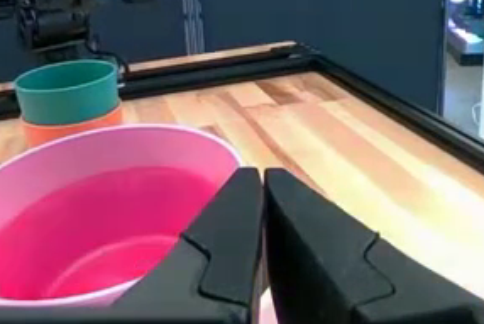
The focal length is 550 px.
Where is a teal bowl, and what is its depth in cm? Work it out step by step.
Pixel: (66, 92)
Edge pixels: (19, 101), (116, 85)
Span in the image = sqrt((116 - 19)^2 + (101 - 85)^2) = 98 px
Real span: about 7.2 cm
Distance = focal length * real span / span in the image = 550 * 7.2 / 98 = 40.4 cm
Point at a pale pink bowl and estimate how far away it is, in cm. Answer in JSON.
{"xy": [55, 233], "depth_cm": 31.1}
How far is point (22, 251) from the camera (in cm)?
29.4
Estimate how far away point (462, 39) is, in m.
3.45
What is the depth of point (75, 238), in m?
0.32
